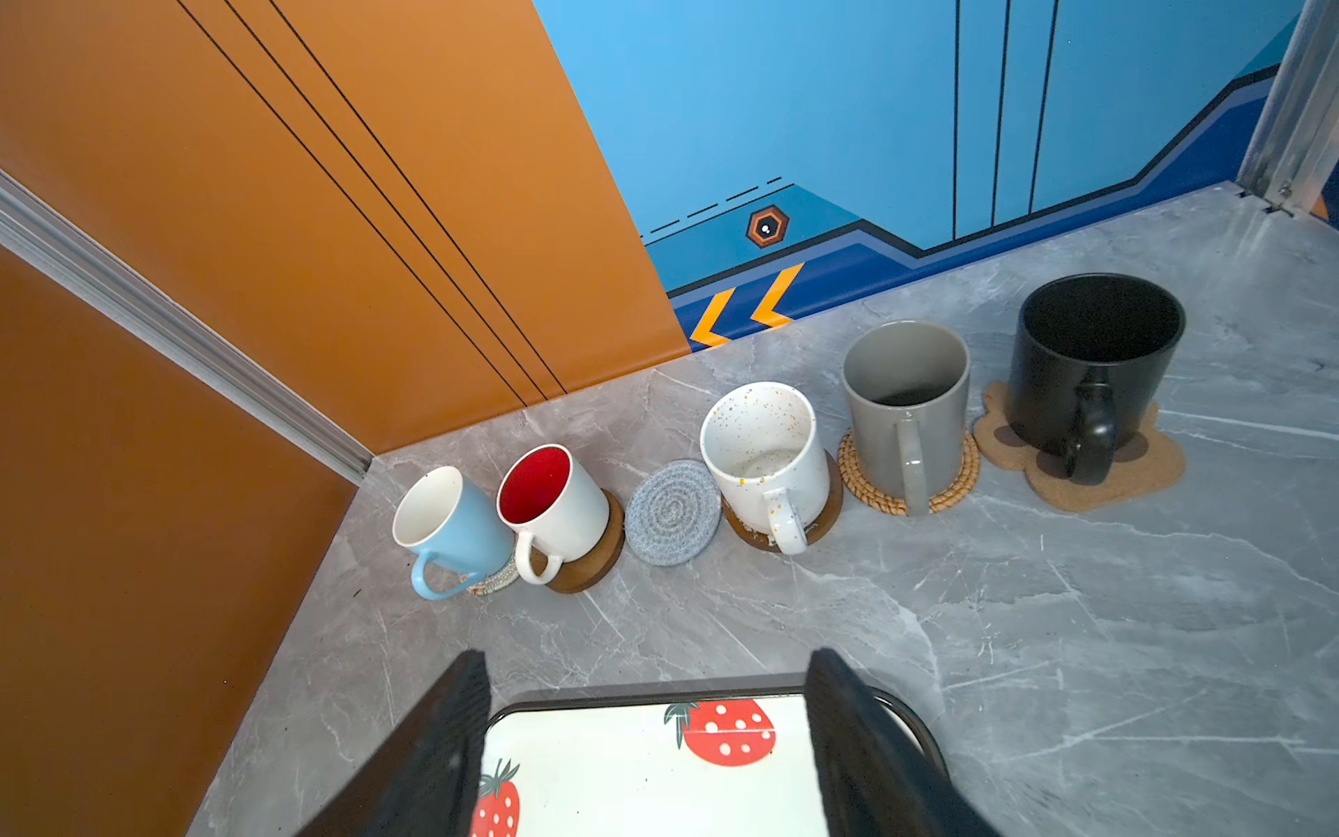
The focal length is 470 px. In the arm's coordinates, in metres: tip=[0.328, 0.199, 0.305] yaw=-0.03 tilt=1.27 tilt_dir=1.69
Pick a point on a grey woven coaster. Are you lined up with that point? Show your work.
Grey woven coaster: pixel (671, 521)
Going straight down, the gripper lands at: (853, 819)
Gap right in the picture ≈ -0.109 m
Gap up in the picture ≈ 0.217 m
Picture right, in the arm's axes = (cos(yaw), sin(yaw)) = (cos(-0.03), sin(-0.03)) = (1.000, -0.030)
Picture up, in the arm's axes = (-sin(yaw), cos(yaw)) = (0.030, 1.000)
Move = gap right * picture right + gap up * picture up = -0.109 * (1.000, -0.030) + 0.217 * (0.030, 1.000) = (-0.102, 0.220) m
New position = tip + move = (0.328, 0.199) + (-0.102, 0.220) = (0.226, 0.419) m
Distance to move = sqrt((-0.102)^2 + 0.220^2) = 0.242 m
Lined up (within 0.02 m)? 0.242 >= 0.02, so no
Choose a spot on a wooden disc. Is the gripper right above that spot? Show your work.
Wooden disc: pixel (746, 536)
Going straight down, the gripper lands at: (853, 819)
Gap right in the picture ≈ -0.036 m
Gap up in the picture ≈ 0.182 m
Picture right, in the arm's axes = (cos(yaw), sin(yaw)) = (cos(-0.03), sin(-0.03)) = (1.000, -0.030)
Picture up, in the arm's axes = (-sin(yaw), cos(yaw)) = (0.030, 1.000)
Move = gap right * picture right + gap up * picture up = -0.036 * (1.000, -0.030) + 0.182 * (0.030, 1.000) = (-0.031, 0.183) m
New position = tip + move = (0.328, 0.199) + (-0.031, 0.183) = (0.297, 0.382) m
Distance to move = sqrt((-0.031)^2 + 0.183^2) = 0.186 m
Lined up (within 0.02 m)? 0.186 >= 0.02, so no
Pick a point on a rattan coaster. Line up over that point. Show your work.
Rattan coaster: pixel (890, 510)
Going straight down, the gripper lands at: (853, 819)
Gap right in the picture ≈ 0.082 m
Gap up in the picture ≈ 0.181 m
Picture right, in the arm's axes = (cos(yaw), sin(yaw)) = (cos(-0.03), sin(-0.03)) = (1.000, -0.030)
Picture up, in the arm's axes = (-sin(yaw), cos(yaw)) = (0.030, 1.000)
Move = gap right * picture right + gap up * picture up = 0.082 * (1.000, -0.030) + 0.181 * (0.030, 1.000) = (0.087, 0.179) m
New position = tip + move = (0.328, 0.199) + (0.087, 0.179) = (0.415, 0.378) m
Distance to move = sqrt(0.087^2 + 0.179^2) = 0.199 m
Already lined up (within 0.02 m)? 0.199 >= 0.02, so no
